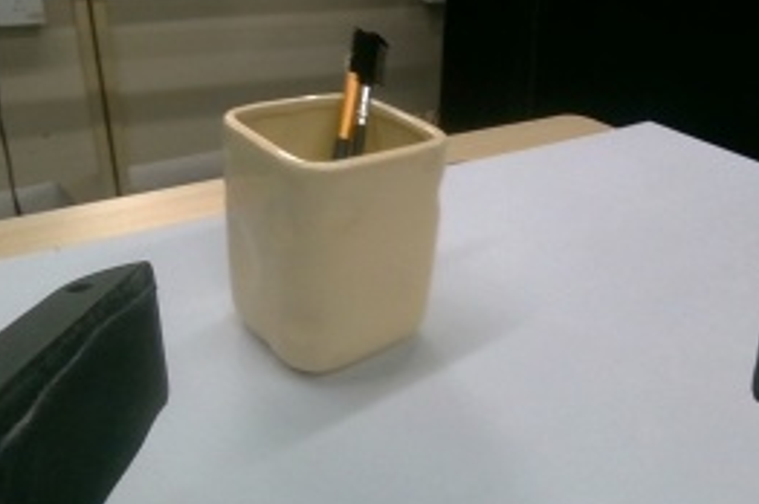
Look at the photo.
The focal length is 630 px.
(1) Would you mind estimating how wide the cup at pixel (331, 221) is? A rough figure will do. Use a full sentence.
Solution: The width across the cup at pixel (331, 221) works out to 10 cm.
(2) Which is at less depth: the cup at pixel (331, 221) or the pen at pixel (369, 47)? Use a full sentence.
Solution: Of the cup at pixel (331, 221) and the pen at pixel (369, 47), nearest the camera position is the cup.
